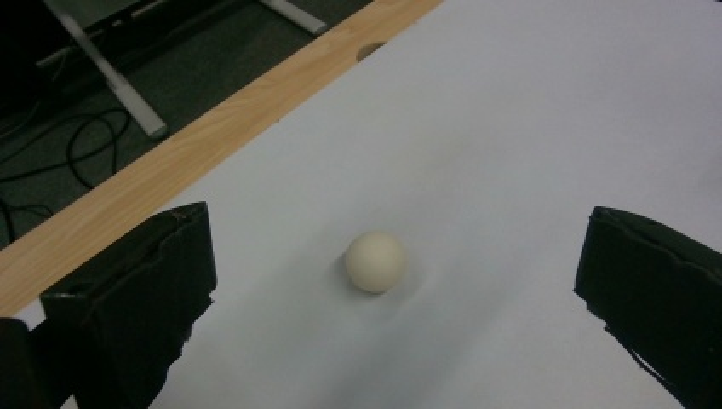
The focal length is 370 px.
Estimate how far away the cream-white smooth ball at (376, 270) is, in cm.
23.4
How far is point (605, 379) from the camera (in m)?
0.210
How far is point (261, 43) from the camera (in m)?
1.559
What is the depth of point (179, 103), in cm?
140.4
